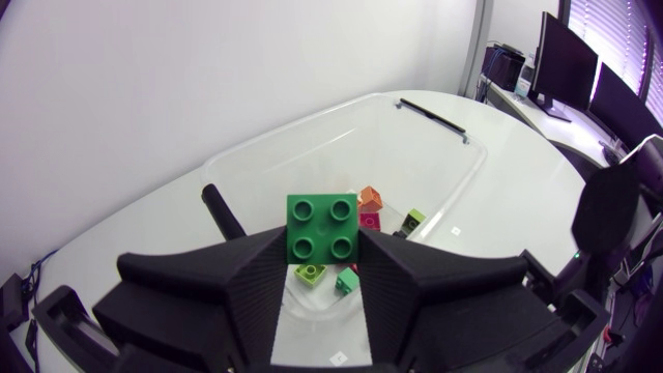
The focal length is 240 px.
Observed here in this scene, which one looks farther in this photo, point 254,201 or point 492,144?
point 492,144

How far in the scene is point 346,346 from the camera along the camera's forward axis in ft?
0.745

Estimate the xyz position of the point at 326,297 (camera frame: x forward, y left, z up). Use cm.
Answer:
(27.9, -0.7, -17.1)

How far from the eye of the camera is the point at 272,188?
27.6cm

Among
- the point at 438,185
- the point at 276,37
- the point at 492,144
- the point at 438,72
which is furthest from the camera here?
the point at 438,72

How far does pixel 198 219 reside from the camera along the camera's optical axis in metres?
0.373

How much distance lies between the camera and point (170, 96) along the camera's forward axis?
0.371 m

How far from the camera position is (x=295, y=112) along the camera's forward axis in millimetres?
613

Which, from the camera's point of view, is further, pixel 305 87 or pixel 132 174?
pixel 305 87

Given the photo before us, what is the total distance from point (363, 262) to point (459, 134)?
0.820 ft

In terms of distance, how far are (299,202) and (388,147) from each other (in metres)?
0.286

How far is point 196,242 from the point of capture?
33.6cm

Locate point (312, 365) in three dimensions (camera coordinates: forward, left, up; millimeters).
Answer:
(208, 11, -234)

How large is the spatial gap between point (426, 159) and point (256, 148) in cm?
23.2

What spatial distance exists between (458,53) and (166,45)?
1445 mm

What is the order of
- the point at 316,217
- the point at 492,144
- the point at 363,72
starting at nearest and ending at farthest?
the point at 316,217
the point at 492,144
the point at 363,72

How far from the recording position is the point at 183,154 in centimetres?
45.1

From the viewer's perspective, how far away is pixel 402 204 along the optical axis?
38.6 centimetres

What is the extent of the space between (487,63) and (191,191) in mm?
1547

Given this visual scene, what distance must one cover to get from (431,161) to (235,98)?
409 millimetres

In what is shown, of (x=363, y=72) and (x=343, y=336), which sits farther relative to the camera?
(x=363, y=72)

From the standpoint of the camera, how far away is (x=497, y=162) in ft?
1.633

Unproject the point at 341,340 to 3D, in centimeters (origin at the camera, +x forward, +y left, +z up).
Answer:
(23.4, -2.4, -21.2)
